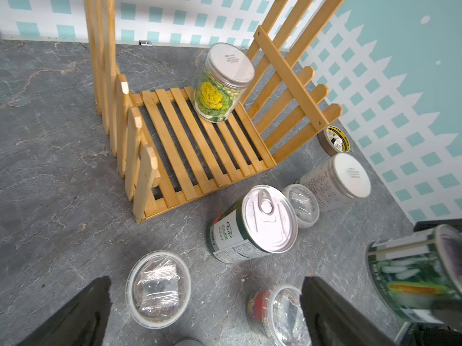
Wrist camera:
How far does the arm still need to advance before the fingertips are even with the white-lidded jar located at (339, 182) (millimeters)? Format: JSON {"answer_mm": 241}
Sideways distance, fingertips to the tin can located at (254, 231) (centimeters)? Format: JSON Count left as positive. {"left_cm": -5.5}
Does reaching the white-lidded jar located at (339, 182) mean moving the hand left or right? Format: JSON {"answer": "right"}
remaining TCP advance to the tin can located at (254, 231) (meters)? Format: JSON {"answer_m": 0.108}
